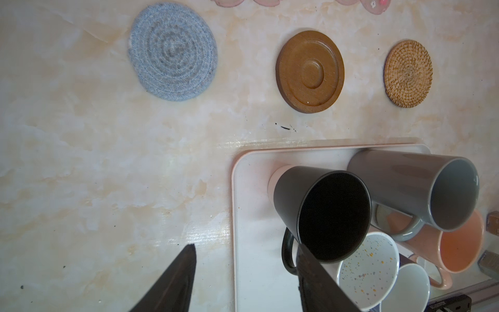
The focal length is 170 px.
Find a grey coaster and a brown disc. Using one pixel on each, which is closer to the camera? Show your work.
Grey coaster: at (172, 44), depth ≈ 21.6 cm
Brown disc: at (309, 66), depth ≈ 26.1 cm
Depths: 21.6 < 26.1
Closer to the camera: grey coaster
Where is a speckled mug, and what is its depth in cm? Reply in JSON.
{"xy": [369, 269], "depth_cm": 23.7}
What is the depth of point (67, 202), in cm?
20.9
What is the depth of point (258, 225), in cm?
26.6
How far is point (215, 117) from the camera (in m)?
0.241
